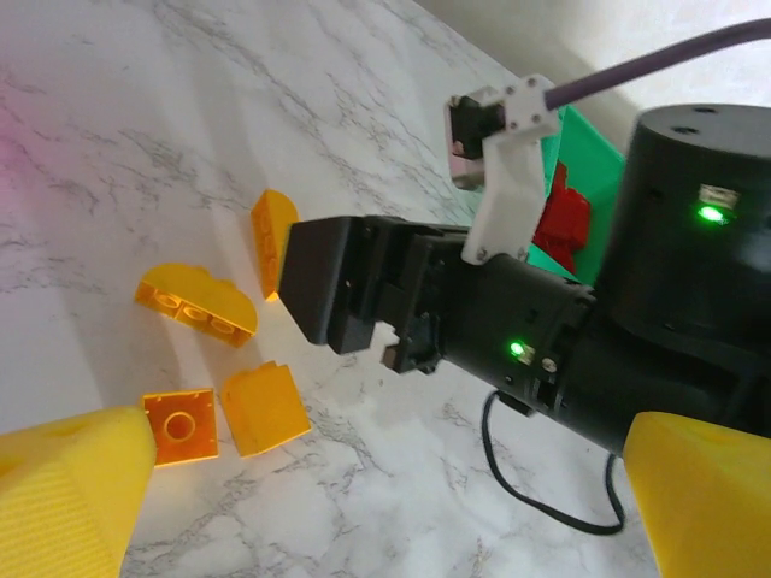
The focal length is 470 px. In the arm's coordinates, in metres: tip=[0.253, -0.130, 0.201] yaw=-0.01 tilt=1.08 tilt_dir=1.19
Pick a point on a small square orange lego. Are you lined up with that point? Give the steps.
Small square orange lego: at (181, 416)
Going straight down, the gripper lands at: (181, 476)
Error right in the picture ≈ -0.013 m
Error up in the picture ≈ 0.024 m
Picture right, in the arm's axes = (cos(yaw), sin(yaw)) = (cos(-0.01), sin(-0.01)) = (1.000, -0.010)
Picture up, in the arm's axes = (-sin(yaw), cos(yaw)) = (0.010, 1.000)
Move = error right × picture right + error up × picture up = -0.013 × (1.000, -0.010) + 0.024 × (0.010, 1.000) = (-0.013, 0.024) m
Target = tip + move = (0.253, -0.130) + (-0.013, 0.024) = (0.240, -0.106) m
Distance to move = √((-0.013)² + 0.024²) = 0.027 m
Lined up (within 0.02 m)? 0.027 ≥ 0.02, so no
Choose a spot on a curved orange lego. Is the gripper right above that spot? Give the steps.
Curved orange lego: at (177, 289)
Going straight down, the gripper lands at: (181, 476)
Error right in the picture ≈ -0.025 m
Error up in the picture ≈ 0.088 m
Picture right, in the arm's axes = (cos(yaw), sin(yaw)) = (cos(-0.01), sin(-0.01)) = (1.000, -0.010)
Picture up, in the arm's axes = (-sin(yaw), cos(yaw)) = (0.010, 1.000)
Move = error right × picture right + error up × picture up = -0.025 × (1.000, -0.010) + 0.088 × (0.010, 1.000) = (-0.024, 0.088) m
Target = tip + move = (0.253, -0.130) + (-0.024, 0.088) = (0.229, -0.042) m
Distance to move = √((-0.024)² + 0.088²) = 0.091 m
Lined up (within 0.02 m)? 0.091 ≥ 0.02, so no
